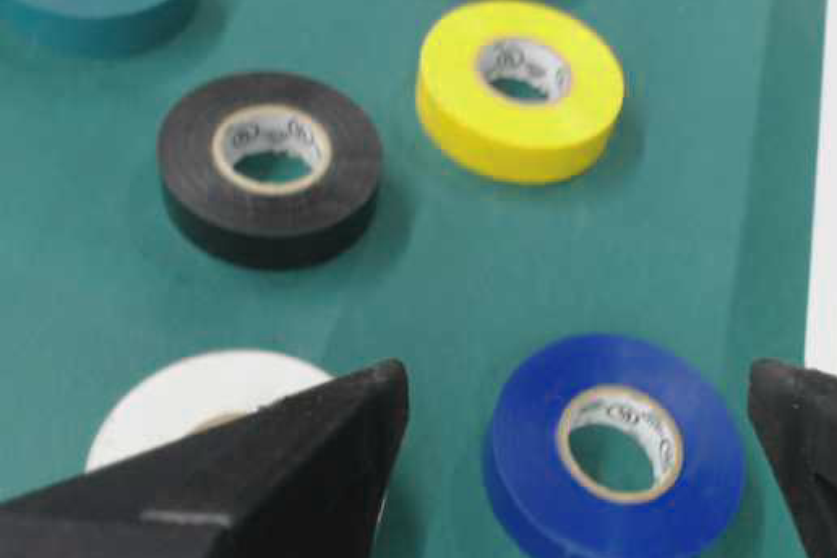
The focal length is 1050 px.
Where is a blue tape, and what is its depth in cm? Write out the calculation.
Location: (526, 461)
Edges: (524, 363), (696, 557)
Apparent span = sqrt((696 - 524)**2 + (557 - 363)**2) = 259 px
True span ~ 7.4 cm
Distance = focal length * true span / apparent span = 1050 * 7.4 / 259 = 30.0 cm
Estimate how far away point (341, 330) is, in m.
0.325
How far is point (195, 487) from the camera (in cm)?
9.5
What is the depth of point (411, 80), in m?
0.389
